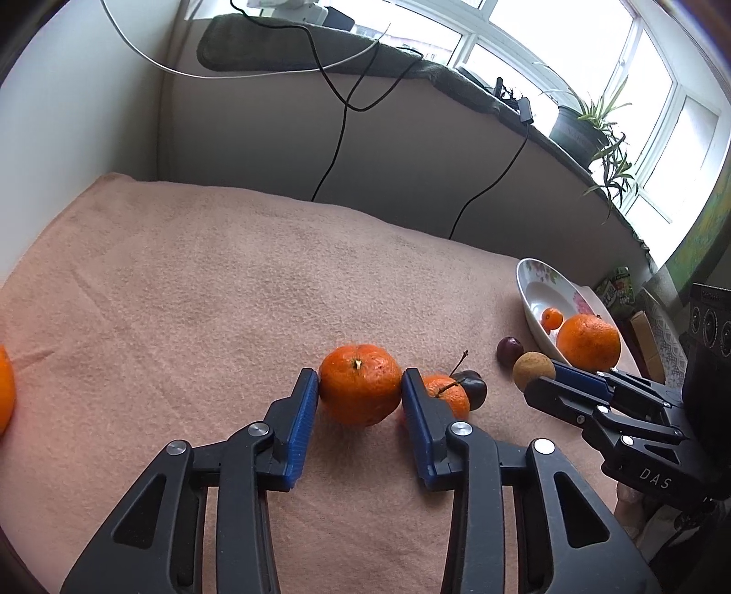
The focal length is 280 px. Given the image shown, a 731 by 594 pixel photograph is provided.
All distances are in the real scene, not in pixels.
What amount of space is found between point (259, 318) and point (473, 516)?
147 mm

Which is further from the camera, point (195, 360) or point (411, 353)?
point (411, 353)

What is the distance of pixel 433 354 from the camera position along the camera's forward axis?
0.18 m

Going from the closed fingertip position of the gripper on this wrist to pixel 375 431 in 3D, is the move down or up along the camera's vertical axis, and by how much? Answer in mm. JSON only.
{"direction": "down", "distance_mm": 32}

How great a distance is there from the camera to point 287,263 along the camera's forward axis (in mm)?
194

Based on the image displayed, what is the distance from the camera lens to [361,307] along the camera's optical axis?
0.19 m

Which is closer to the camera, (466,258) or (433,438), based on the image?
(433,438)

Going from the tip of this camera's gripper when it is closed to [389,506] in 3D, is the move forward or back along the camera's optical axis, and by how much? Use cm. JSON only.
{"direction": "back", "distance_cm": 2.1}

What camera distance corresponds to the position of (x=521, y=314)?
26.5 cm

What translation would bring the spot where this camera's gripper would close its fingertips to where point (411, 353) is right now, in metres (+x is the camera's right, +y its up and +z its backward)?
(0.034, 0.002, -0.049)

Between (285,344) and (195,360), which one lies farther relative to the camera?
(285,344)

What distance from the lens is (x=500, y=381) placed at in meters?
0.19

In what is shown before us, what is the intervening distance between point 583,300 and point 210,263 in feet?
1.38

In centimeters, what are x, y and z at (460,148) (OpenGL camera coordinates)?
(15.1, 23.3, -35.7)

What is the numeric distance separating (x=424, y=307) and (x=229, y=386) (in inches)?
5.95

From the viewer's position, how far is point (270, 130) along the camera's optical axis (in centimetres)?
30.9

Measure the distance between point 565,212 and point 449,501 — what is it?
61.2 cm

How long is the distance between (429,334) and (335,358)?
0.312 feet

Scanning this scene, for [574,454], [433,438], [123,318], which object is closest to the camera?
[433,438]

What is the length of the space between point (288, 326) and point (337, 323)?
1.22 inches

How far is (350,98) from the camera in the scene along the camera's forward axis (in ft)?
0.96

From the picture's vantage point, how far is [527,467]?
61 millimetres

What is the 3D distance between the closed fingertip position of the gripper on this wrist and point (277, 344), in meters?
0.05

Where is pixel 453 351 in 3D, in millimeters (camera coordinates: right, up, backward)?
(67, -34, -192)

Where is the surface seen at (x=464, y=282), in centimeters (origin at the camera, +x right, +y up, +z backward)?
(10.1, 2.1, -25.9)

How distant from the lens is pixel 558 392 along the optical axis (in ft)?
0.39

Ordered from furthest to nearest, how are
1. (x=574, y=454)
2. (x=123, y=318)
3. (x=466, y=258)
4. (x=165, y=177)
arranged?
1. (x=165, y=177)
2. (x=466, y=258)
3. (x=574, y=454)
4. (x=123, y=318)
